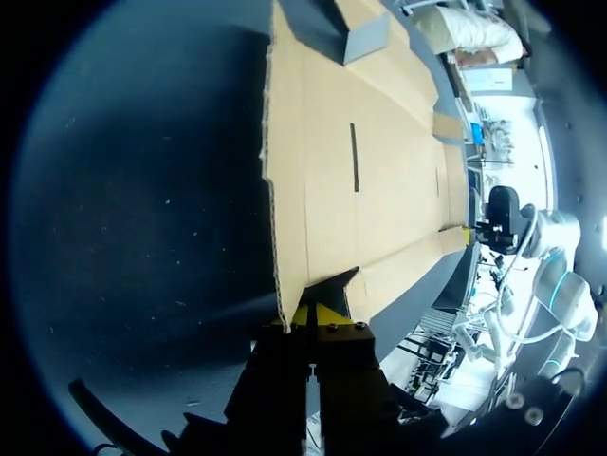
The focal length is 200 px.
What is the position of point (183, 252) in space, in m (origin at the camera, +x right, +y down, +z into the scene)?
(-0.046, 0.006, 0.060)

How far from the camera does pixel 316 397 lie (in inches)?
4.47

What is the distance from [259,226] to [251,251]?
0.010 m

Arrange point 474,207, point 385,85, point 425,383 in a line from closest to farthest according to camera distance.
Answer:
point 385,85 < point 474,207 < point 425,383

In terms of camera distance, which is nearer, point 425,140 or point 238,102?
point 238,102

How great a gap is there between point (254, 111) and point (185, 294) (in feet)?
0.257

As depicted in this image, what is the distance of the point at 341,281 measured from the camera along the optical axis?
0.368 ft

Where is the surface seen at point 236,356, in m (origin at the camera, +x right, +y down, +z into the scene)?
(-0.035, 0.057, 0.076)

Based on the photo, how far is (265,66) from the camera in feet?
0.223

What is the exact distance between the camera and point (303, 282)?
9.1cm

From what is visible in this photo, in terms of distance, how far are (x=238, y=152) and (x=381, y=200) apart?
0.335 feet

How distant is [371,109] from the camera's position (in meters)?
0.120

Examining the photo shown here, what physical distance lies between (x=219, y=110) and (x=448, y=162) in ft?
1.106

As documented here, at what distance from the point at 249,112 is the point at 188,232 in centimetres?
5.4

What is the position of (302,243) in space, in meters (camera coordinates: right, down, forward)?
(-0.004, 0.004, 0.086)

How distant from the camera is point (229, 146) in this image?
0.066 metres

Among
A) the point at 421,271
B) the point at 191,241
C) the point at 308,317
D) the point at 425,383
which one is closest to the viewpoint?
the point at 191,241

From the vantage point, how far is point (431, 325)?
1534 millimetres

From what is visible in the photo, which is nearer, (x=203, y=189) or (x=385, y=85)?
(x=203, y=189)

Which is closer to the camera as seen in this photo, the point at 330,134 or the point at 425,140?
the point at 330,134

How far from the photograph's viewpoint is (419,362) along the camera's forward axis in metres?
3.335

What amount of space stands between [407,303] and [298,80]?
22.2cm

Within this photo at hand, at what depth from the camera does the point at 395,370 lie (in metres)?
2.478
